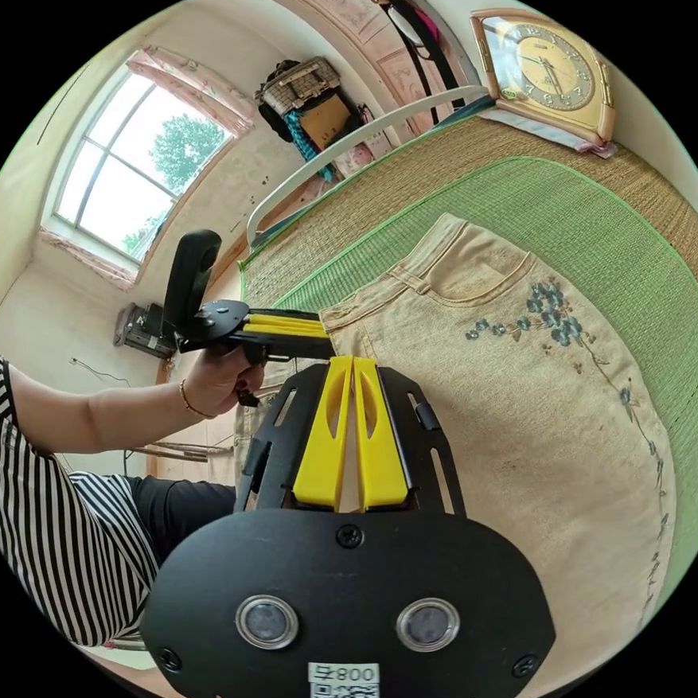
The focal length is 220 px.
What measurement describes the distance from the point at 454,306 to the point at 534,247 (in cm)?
9.6

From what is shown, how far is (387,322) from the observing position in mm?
180

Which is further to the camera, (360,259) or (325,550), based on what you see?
(360,259)

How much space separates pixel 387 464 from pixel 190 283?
18.3 cm

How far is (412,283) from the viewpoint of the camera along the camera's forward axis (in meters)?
0.182

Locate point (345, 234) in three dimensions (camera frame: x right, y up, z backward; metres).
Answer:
(-0.004, 0.157, -0.286)

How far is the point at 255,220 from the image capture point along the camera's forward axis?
0.398 meters

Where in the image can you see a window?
(125, 175)

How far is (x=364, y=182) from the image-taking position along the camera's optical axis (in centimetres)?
32.3

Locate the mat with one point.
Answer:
[602,215]

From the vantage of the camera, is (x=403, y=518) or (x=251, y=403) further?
(x=251, y=403)

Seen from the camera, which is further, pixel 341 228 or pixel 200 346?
pixel 341 228

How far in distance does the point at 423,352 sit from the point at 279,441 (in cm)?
12.0

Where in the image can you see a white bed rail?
(345,144)

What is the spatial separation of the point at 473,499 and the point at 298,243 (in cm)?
39.1

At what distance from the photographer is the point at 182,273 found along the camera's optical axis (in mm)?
141

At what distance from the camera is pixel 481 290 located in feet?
0.476

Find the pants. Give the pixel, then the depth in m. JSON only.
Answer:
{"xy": [523, 390], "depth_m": 0.110}

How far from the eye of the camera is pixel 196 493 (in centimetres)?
23.1

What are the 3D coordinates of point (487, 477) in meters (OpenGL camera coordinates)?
(0.082, -0.074, -0.103)

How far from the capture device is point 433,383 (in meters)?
0.144
